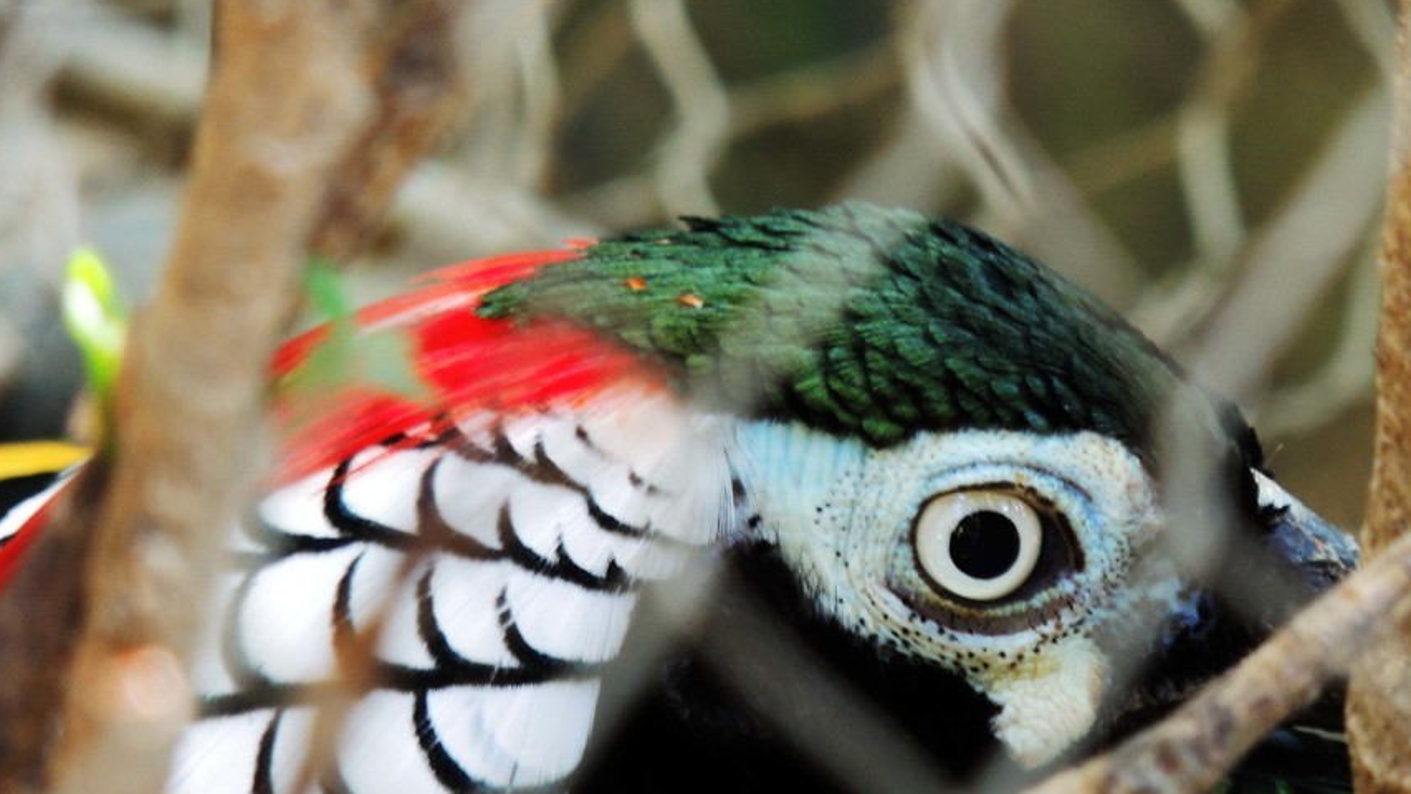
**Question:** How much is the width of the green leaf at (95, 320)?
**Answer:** approximately 4 mm

